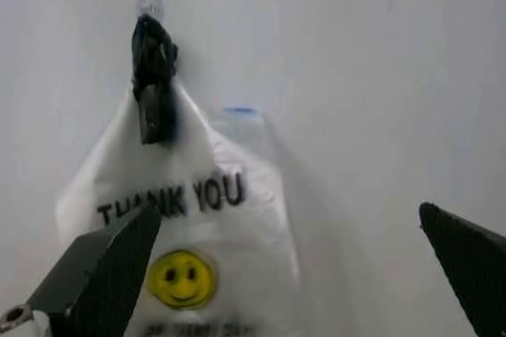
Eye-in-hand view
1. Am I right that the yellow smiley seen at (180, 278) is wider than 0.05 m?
yes
